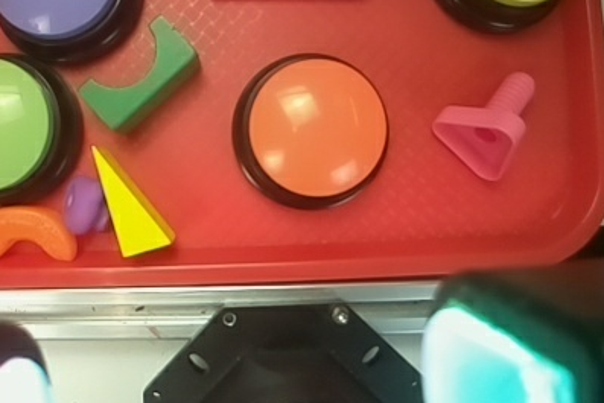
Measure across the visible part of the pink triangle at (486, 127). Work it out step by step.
True span ≈ 6.0 cm
Endpoints: (457, 157), (533, 81)
Apparent span = √((533 - 457)² + (157 - 81)²) = 107 px
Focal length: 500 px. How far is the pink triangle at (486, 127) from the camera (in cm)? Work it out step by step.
Distance = focal length · true span / apparent span = 500 · 6.0 / 107 = 28.0 cm
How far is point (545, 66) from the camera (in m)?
0.30
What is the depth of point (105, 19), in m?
0.28
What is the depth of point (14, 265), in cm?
28.5
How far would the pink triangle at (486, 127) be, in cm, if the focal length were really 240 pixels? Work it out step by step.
Distance = focal length · true span / apparent span = 240 · 6.0 / 107 = 13.5 cm
